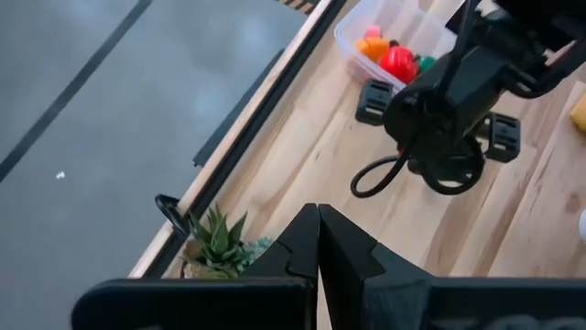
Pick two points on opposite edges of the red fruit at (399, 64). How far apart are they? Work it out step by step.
Real size ≈ 4.7 cm
Opposite edges: (392, 75), (409, 51)
Size in pixels = √((409 - 392)² + (75 - 51)²) = 29 px
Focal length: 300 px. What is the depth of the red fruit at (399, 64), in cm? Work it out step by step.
Distance = focal length · real size / size in pixels = 300 · 4.7 / 29 = 48.6 cm
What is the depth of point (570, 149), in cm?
45.5
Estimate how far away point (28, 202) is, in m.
1.468
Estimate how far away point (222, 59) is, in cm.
161.1
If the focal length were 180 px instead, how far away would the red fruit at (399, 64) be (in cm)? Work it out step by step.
Distance = focal length · real size / size in pixels = 180 · 4.7 / 29 = 29.2 cm
